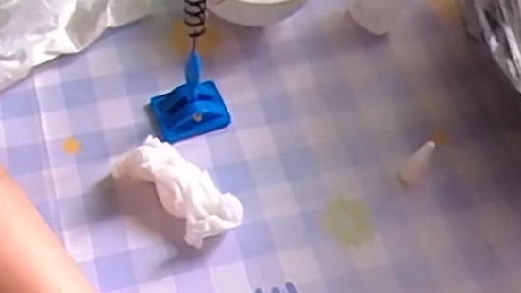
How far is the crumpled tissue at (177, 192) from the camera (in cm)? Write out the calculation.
Opposite edges: (133, 148), (226, 231)
Actual span ~ 7.2 cm
Span in the image = sqrt((226 - 133)**2 + (231 - 148)**2) = 125 px
Focal length ~ 690 px
Distance = focal length * actual span / span in the image = 690 * 7.2 / 125 = 39.7 cm
